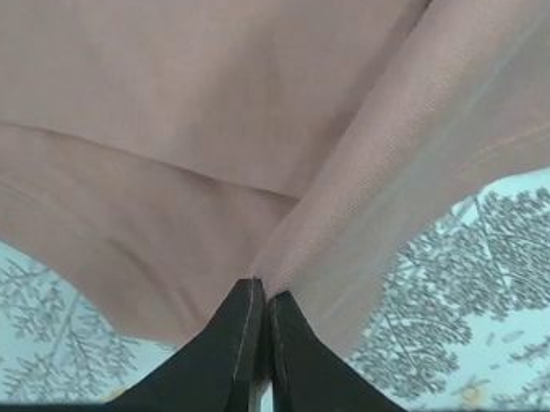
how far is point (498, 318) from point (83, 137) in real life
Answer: Straight line: 18.7 cm.
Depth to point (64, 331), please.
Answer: The depth is 27.3 cm.
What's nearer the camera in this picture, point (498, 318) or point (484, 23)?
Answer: It's point (484, 23).
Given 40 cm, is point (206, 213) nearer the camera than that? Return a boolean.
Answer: true
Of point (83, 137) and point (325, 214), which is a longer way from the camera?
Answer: Point (83, 137), it's more distant.
